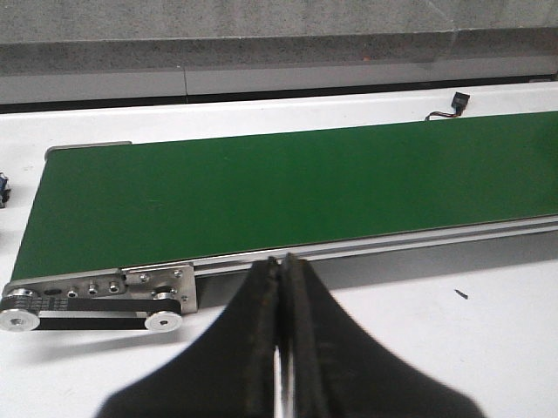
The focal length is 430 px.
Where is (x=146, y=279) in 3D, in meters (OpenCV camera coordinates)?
(-0.100, 0.068, 0.324)

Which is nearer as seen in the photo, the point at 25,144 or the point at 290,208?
the point at 290,208

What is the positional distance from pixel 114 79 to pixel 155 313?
36.3cm

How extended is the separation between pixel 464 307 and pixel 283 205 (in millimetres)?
187

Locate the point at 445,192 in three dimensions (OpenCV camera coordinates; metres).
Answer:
(0.150, 0.003, 0.390)

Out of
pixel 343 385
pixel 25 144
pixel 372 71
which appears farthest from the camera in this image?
pixel 372 71

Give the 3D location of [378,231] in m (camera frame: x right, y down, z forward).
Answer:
(0.082, 0.034, 0.354)

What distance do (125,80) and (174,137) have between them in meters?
0.11

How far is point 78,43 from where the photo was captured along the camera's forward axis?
51.2cm

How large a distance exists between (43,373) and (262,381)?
1.090 feet

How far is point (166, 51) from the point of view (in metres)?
0.54

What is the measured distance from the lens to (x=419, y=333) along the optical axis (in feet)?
1.20

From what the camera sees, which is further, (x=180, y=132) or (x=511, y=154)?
(x=180, y=132)

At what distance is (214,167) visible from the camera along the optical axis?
1.317 ft

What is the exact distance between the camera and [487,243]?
0.44 meters

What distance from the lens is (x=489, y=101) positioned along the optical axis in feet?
2.11

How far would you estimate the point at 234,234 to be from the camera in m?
0.34

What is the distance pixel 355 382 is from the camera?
6.2cm

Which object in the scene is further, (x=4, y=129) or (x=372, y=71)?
(x=372, y=71)

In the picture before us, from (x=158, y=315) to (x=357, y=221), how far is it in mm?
174

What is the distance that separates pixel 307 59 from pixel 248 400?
56.4cm

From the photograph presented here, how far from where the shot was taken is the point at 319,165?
41.1 centimetres

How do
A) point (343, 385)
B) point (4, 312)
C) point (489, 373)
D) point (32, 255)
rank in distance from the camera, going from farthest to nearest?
point (489, 373) > point (32, 255) > point (4, 312) > point (343, 385)
